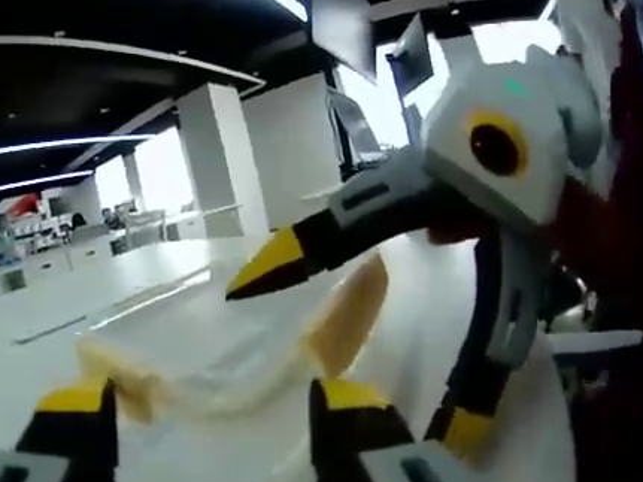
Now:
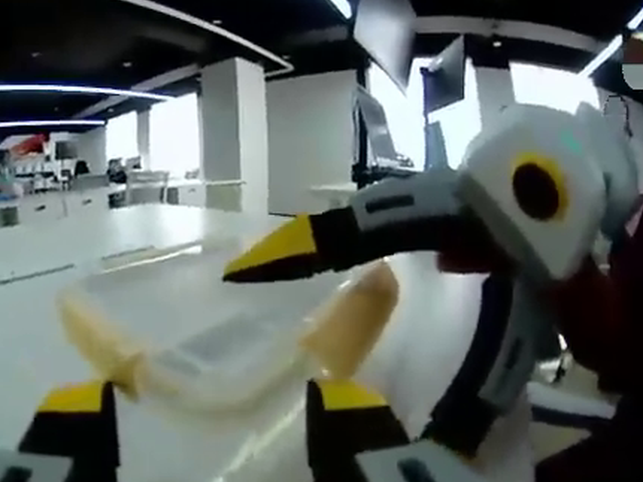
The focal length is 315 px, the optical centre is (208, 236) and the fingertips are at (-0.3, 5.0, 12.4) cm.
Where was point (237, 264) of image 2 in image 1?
[235, 283]
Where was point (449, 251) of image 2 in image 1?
[435, 224]
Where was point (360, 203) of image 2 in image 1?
[337, 202]
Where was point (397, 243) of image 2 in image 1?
[381, 231]
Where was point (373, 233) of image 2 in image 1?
[355, 227]
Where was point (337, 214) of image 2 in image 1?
[318, 217]
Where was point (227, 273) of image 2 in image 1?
[228, 294]
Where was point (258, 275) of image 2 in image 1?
[257, 289]
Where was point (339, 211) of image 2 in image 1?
[319, 214]
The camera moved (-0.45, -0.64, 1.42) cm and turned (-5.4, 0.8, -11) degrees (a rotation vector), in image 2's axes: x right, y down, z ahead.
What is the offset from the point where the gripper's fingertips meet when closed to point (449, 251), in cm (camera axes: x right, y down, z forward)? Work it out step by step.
In image 1: (435, 224)
Lens distortion: too large to triangulate
Depth: about 13.0 cm
Right of the camera: about 12.8 cm
Down from the camera: about 0.8 cm
Offset = (right, down, depth) - fingertips = (12.8, 0.8, 13.0) - (-0.3, 5.0, 12.4) = (13.1, -4.2, 0.6) cm
Between the fingers? no
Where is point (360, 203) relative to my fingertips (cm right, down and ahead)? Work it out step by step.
In image 1: (337, 202)
Lens distortion: too large to triangulate
Depth: about 14.0 cm
Right of the camera: about 7.4 cm
Down from the camera: about -1.6 cm
Offset = (right, down, depth) - fingertips = (7.4, -1.6, 14.0) - (-0.3, 5.0, 12.4) = (7.7, -6.6, 1.6) cm
Between the fingers? no
